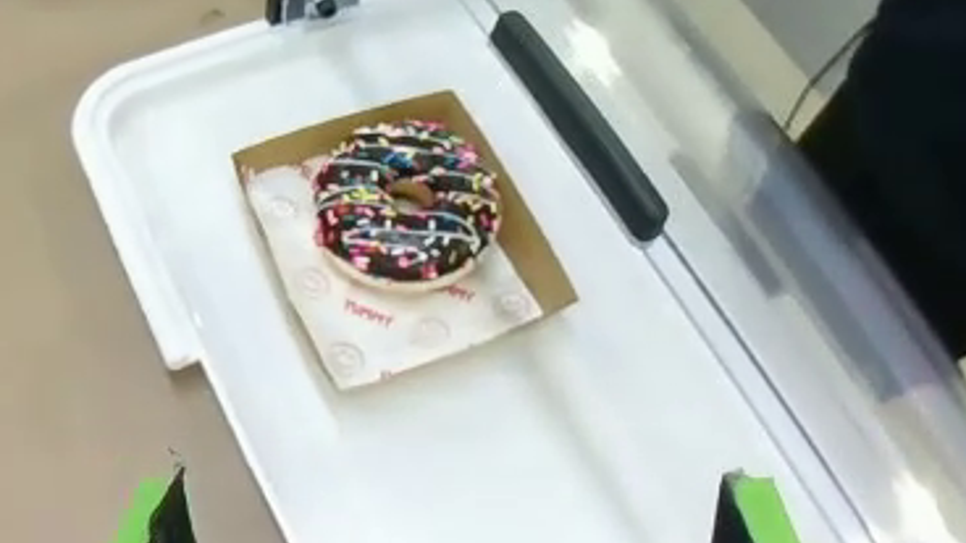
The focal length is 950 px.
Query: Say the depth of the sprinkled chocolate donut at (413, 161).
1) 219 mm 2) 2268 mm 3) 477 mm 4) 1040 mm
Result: 3
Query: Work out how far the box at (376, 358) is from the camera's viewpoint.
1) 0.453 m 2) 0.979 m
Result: 1
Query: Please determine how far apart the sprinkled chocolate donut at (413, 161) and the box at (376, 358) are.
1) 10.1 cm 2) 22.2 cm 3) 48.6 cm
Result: 1
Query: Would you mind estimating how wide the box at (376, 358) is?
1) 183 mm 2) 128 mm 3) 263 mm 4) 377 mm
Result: 2
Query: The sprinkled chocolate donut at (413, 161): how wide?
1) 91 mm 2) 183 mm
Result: 1
